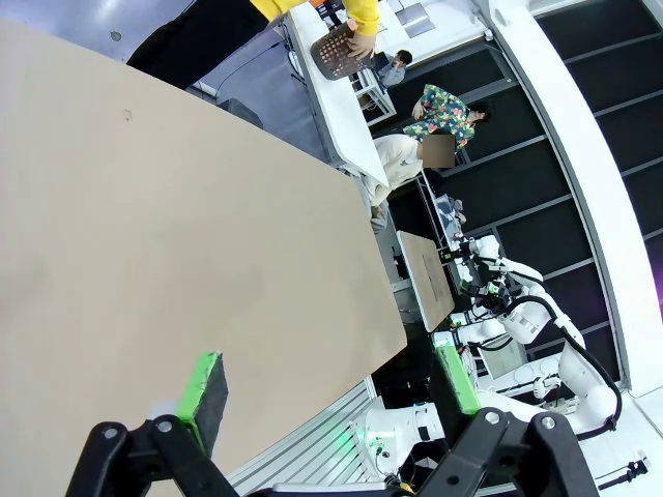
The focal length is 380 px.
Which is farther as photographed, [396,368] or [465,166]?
[465,166]

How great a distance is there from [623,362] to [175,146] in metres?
4.761

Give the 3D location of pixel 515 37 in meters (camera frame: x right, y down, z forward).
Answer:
(2.338, -2.750, 3.811)

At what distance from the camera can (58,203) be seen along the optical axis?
1.063 ft

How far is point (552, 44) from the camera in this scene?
3.601 metres

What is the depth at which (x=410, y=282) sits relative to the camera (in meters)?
2.030

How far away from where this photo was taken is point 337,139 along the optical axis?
1.279 meters

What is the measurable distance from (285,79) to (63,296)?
11.529 feet

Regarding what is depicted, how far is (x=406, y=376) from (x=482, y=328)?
52.4 centimetres

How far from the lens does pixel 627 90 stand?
3.179m

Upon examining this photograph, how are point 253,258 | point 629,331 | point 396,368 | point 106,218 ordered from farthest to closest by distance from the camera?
point 629,331 > point 396,368 > point 253,258 > point 106,218

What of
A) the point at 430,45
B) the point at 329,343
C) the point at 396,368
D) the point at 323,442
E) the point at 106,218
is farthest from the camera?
the point at 430,45

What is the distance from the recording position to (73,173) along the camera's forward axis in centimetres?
34.9

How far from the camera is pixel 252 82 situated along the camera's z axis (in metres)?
2.735

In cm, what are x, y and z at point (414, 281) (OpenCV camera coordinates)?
(46.3, 14.7, 203.8)

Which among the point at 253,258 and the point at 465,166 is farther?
the point at 465,166

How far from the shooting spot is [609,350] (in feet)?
11.252

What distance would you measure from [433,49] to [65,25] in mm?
4274

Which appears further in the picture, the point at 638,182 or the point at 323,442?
the point at 638,182

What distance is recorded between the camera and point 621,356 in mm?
3316

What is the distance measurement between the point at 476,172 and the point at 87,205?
4.546 metres

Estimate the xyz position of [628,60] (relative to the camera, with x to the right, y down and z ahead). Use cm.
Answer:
(367.5, -239.8, 312.2)

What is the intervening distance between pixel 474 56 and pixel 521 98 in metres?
0.858
